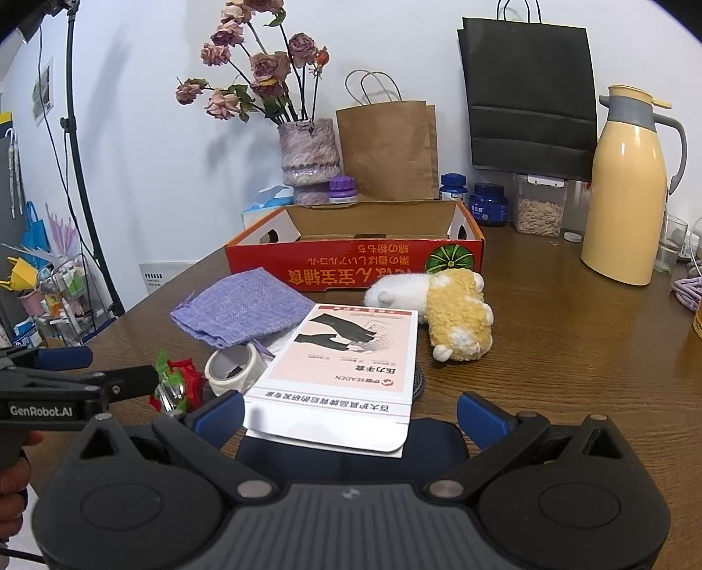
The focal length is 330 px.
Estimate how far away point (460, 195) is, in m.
0.63
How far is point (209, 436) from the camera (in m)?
0.10
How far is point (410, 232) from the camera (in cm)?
58.1
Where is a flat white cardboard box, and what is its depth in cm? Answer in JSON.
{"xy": [347, 364], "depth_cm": 21.2}
